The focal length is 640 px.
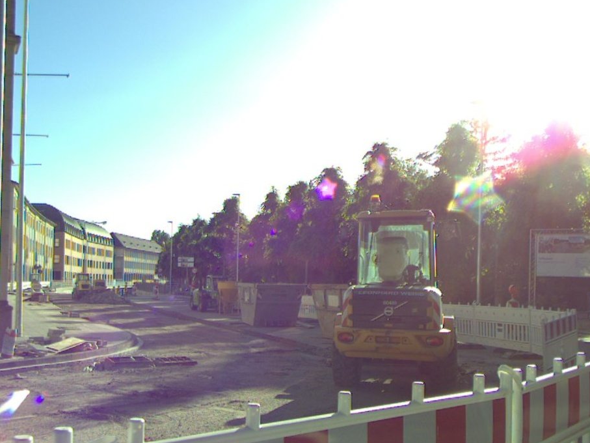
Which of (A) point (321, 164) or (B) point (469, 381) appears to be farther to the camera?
(A) point (321, 164)

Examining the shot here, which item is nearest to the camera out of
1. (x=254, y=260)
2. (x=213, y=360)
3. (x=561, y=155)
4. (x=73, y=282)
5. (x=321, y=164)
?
(x=213, y=360)

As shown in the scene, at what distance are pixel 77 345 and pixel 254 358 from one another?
4050 mm

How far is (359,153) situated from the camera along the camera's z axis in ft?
148

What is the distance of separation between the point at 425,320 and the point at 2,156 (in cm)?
840

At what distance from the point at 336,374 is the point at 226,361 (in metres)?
3.21

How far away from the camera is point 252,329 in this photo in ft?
69.1

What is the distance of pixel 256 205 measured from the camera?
6464 centimetres

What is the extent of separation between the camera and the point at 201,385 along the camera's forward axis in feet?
31.1

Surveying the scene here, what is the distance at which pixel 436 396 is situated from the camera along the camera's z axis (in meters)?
9.10

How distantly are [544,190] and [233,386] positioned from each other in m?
24.9

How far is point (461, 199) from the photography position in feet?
124

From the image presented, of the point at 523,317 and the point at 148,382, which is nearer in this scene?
the point at 148,382

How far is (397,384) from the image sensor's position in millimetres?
10402

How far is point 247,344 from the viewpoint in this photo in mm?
16462

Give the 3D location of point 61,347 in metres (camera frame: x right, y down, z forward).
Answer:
(-5.17, 2.67, 13.49)

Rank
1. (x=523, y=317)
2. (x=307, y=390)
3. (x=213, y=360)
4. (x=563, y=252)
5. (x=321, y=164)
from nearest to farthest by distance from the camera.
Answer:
1. (x=307, y=390)
2. (x=213, y=360)
3. (x=523, y=317)
4. (x=563, y=252)
5. (x=321, y=164)

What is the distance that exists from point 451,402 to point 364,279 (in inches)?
97.5

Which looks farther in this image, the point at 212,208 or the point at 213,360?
the point at 212,208

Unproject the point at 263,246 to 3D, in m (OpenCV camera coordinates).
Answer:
(-2.96, 2.15, 57.35)

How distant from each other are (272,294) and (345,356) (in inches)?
522

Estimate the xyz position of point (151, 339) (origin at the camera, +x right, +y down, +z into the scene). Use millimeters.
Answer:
(-3959, 3100, 17145)

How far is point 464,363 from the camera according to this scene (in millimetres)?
12450
